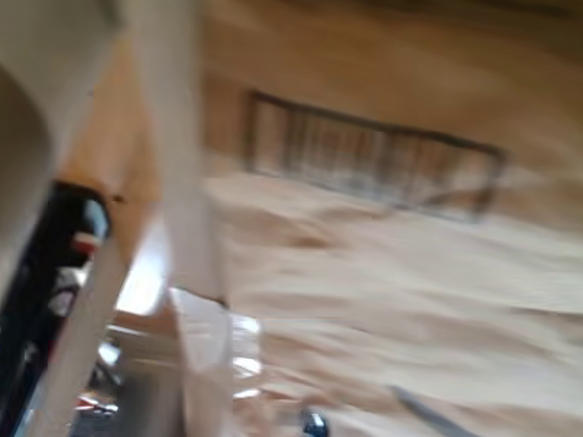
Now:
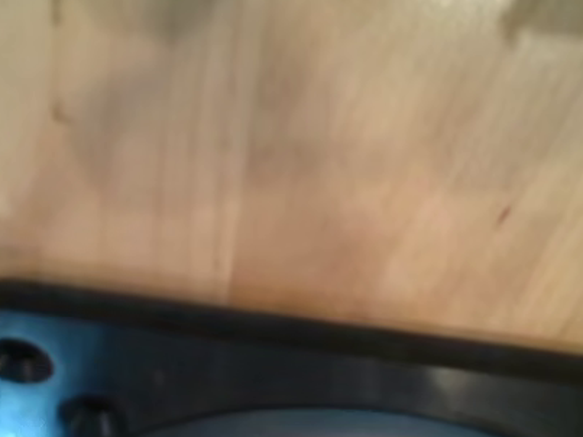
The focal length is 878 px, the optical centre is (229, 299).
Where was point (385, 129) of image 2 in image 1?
out of view
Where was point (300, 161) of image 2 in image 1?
out of view
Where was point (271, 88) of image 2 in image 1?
out of view
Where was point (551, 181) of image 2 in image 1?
out of view
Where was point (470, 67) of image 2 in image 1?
out of view
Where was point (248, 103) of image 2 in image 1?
out of view
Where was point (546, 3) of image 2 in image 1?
out of view
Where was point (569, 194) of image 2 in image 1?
out of view
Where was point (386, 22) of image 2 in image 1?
out of view
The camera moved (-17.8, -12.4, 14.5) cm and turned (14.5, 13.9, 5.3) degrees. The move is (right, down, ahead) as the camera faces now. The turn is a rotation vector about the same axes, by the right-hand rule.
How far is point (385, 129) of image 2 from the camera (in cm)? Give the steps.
Same point in image 1: out of view, so can't triangulate
Depth: about 11.0 cm
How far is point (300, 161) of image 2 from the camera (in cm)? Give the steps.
Same point in image 1: out of view, so can't triangulate
Depth: about 11.5 cm
